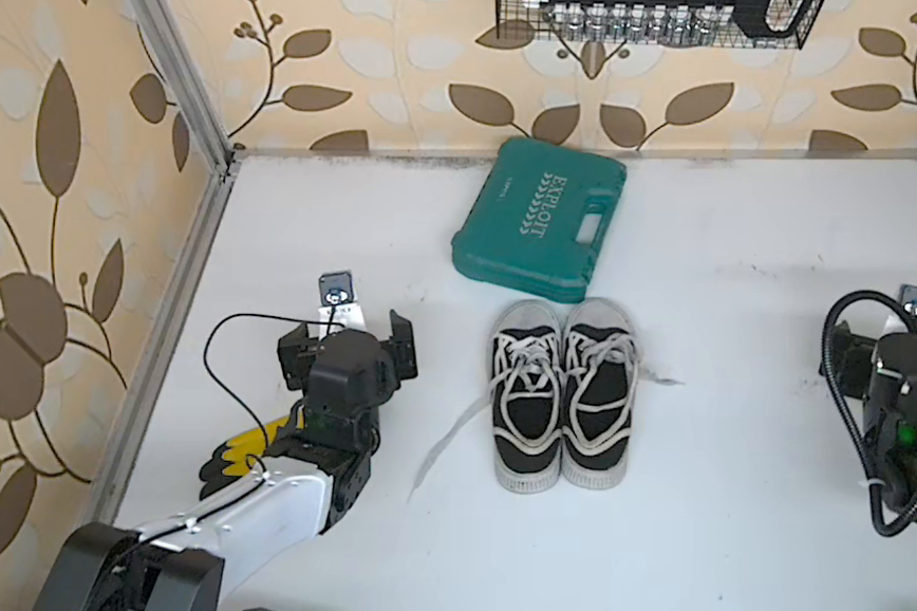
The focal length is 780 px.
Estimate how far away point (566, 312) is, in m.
1.035
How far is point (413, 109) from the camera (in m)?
1.196
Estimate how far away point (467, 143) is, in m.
1.218
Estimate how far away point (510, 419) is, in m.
0.876
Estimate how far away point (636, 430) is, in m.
0.933
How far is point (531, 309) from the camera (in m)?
1.015
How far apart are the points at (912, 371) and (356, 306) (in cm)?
53.2
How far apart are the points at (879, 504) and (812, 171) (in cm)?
65.3
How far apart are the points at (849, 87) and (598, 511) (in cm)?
72.3
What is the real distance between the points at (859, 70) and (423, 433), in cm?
79.8
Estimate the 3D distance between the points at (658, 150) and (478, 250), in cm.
37.9
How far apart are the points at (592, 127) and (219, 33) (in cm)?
56.3
